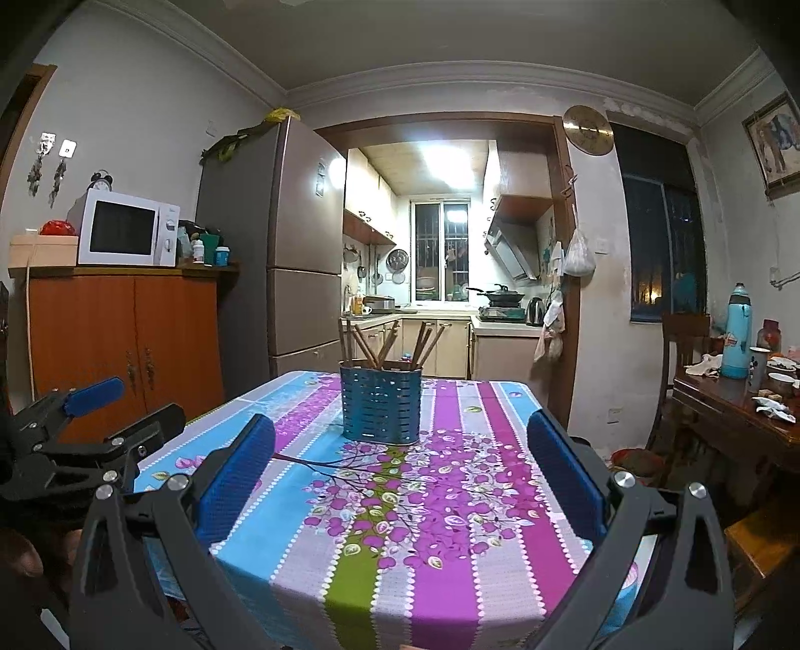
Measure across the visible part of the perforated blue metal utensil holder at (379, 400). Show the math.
Physical size ~ 14.0 cm
Opposite edges: (342, 403), (420, 403)
Size in the image = 420 - 342 = 78 px
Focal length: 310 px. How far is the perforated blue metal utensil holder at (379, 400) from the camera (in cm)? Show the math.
Depth = focal length * physical size / size in the image = 310 * 14.0 / 78 = 55.6 cm
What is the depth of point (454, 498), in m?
0.365
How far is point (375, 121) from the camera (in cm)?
162.0
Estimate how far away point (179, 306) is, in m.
0.902
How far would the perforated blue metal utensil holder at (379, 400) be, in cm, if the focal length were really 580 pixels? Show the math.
Depth = focal length * physical size / size in the image = 580 * 14.0 / 78 = 104.1 cm
